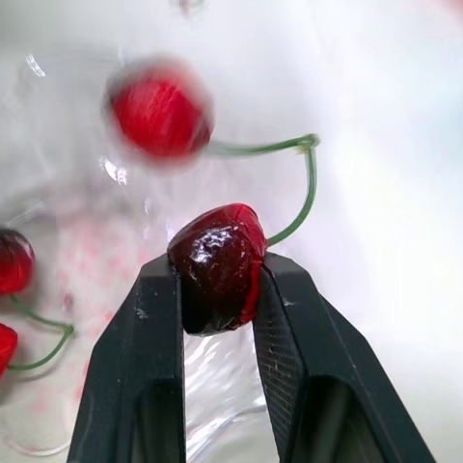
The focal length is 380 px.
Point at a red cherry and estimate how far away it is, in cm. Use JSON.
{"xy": [216, 255], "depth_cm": 8.3}
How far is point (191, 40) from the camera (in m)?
0.243
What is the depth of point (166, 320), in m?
0.068
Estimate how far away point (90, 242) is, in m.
0.193
